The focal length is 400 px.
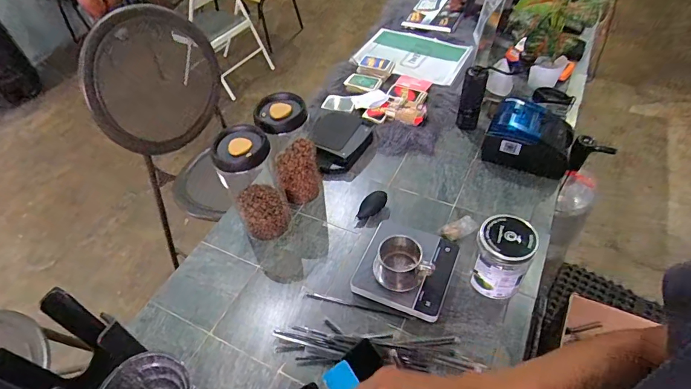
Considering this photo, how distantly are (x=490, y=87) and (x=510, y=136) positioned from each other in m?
0.385

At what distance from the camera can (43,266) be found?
2.059 meters

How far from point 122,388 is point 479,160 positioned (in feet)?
2.619

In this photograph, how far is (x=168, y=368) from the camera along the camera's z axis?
0.536m

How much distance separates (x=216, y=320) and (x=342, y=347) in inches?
9.38

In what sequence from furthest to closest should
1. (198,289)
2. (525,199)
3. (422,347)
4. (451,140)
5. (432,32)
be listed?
(432,32)
(451,140)
(525,199)
(198,289)
(422,347)

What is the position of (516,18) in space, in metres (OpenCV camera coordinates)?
(0.427, -0.441, 1.008)

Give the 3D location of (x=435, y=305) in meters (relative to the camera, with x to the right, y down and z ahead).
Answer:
(0.154, 0.190, 0.688)

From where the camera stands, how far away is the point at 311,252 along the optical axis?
31.74 inches

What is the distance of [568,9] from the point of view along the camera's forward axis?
37.01 inches

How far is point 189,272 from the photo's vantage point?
31.61 inches

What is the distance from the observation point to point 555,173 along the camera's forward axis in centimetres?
91.7

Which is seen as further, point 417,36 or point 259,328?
point 417,36

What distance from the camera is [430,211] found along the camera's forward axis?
85.6 centimetres

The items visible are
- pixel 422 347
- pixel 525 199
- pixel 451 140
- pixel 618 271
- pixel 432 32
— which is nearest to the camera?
pixel 422 347

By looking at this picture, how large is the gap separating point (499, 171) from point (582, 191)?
3.054 ft

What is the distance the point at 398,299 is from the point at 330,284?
135 millimetres

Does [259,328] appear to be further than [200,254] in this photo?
No

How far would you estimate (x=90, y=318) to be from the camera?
1.912ft

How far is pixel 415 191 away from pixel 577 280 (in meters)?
1.361

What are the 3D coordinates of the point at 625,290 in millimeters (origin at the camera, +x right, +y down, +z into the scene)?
(1273, 435, 1832)

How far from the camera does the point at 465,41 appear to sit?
129.3 cm

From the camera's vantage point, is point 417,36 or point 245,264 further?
point 417,36
